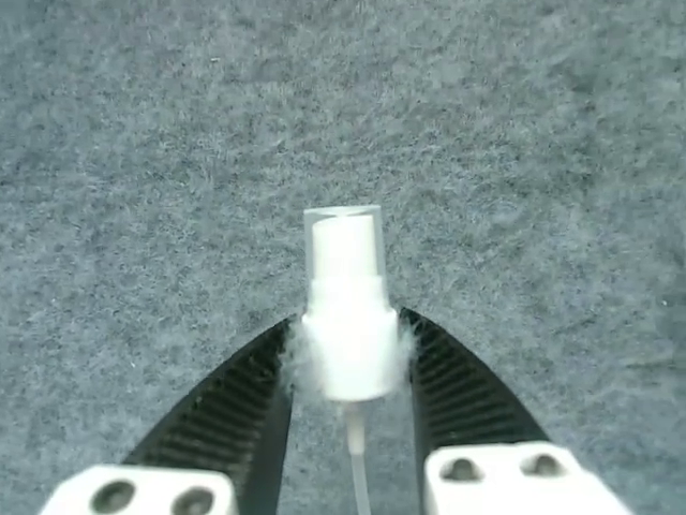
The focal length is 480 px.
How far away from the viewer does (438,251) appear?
18.3 cm

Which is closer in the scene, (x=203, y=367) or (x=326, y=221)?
(x=326, y=221)

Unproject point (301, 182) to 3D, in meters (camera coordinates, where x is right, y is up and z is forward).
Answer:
(-0.016, 0.028, 0.188)

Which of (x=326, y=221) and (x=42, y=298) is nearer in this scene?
(x=326, y=221)

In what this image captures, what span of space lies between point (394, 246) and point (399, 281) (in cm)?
1.4

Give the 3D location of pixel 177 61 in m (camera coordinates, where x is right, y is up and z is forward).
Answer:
(-0.066, 0.078, 0.195)

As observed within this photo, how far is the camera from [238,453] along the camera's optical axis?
85 millimetres

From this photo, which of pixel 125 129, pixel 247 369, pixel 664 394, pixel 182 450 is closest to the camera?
pixel 182 450

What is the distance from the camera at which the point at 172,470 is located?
0.077 meters

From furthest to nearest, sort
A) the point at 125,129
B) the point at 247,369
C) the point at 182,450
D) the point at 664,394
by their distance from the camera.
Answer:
the point at 125,129 → the point at 664,394 → the point at 247,369 → the point at 182,450

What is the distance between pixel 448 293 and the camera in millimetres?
181

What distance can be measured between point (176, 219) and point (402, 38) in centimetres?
11.3

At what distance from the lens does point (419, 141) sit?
18.6 cm

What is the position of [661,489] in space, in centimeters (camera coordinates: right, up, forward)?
(11.4, -8.4, 17.2)

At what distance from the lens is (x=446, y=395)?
0.097 metres

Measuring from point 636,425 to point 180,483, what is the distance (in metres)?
0.166

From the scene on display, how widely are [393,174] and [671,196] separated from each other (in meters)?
0.102

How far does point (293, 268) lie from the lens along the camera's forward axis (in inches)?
7.33

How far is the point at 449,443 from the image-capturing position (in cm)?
8.5

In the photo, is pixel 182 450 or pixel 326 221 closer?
pixel 182 450

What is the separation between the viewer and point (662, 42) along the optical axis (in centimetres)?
18.2

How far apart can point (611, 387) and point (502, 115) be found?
10.8 cm

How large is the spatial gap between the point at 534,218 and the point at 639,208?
38 mm
